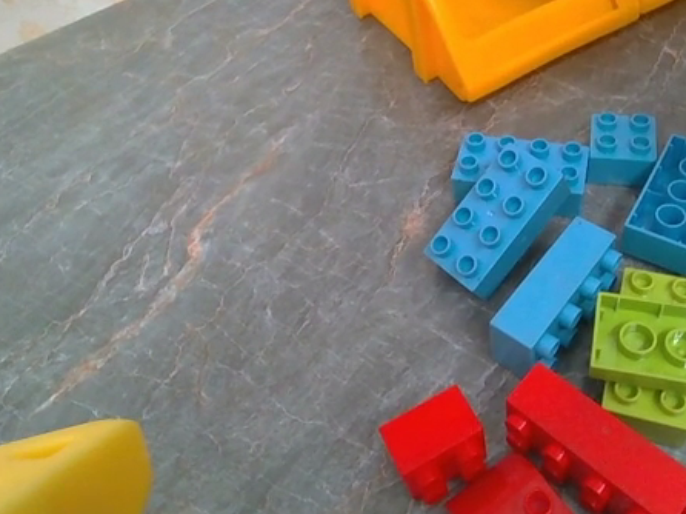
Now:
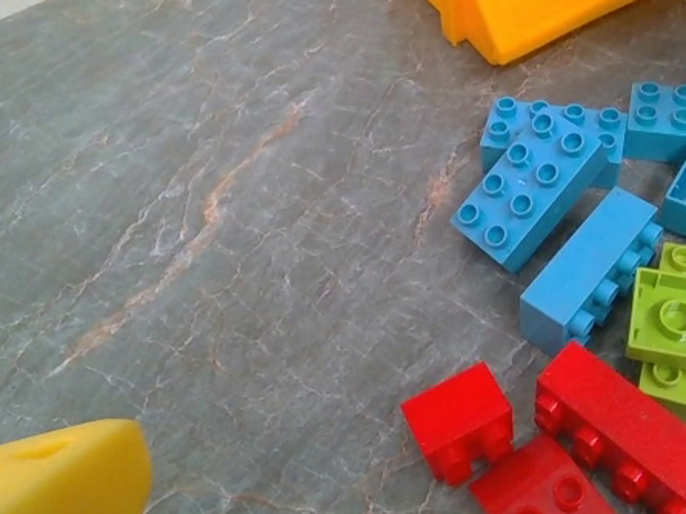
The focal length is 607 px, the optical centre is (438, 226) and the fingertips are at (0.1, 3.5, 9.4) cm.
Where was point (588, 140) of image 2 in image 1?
[550, 174]
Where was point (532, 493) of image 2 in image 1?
[504, 507]
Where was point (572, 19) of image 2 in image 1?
[536, 57]
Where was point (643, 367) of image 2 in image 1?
[606, 385]
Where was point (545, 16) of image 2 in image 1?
[509, 56]
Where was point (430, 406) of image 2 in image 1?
[407, 428]
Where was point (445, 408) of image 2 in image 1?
[421, 430]
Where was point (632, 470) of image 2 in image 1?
[596, 482]
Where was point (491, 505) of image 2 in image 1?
out of view
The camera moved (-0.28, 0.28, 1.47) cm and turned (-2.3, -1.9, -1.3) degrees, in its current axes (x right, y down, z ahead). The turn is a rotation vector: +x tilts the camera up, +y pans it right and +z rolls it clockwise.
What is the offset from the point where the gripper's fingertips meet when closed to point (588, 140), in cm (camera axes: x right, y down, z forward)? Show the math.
Same point in image 1: (550, 174)
Lens distortion: small
Without the rotation = (550, 174) rotated by (2.3, 1.9, 1.3) degrees = (573, 152)
Shift in x = 573 - 588 = -15 px
Pixels from centre = 573 - 438 = 135 px
Depth = (focal length × move right - pixels from centre × move ahead) / shift = (607 × (-0.28) - 135 × 1.47) / (-15) = (-169.96 - 198.45) / (-15) = -368.41 / (-15) = 24.6 cm
Right of the camera = (x - centre x) × depth / focal length = (588 - 438) × 24.6 / 607 = 6.1 cm
Down from the camera = (y - centre y) × depth / focal length = (140 - 226) × 24.6 / 607 = -3.5 cm
Offset = (right, down, depth) - fingertips = (6.1, -3.5, 24.6) - (0.1, 3.5, 9.4) = (6.0, -7.0, 15.2) cm
Between the fingers? no
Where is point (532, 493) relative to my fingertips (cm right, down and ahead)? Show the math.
Same point in image 1: (504, 507)
Lens distortion: small, but the parallax is too slight for a reliable depth
Depth by eye ≈ 19.0 cm
Right of the camera = (x - centre x) × depth / focal length = (532 - 438) × 19.0 / 607 = 2.9 cm
Down from the camera = (y - centre y) × depth / focal length = (493 - 226) × 19.0 / 607 = 8.4 cm
Offset = (right, down, depth) - fingertips = (2.9, 8.4, 19.0) - (0.1, 3.5, 9.4) = (2.8, 4.9, 9.6) cm
Between the fingers? no
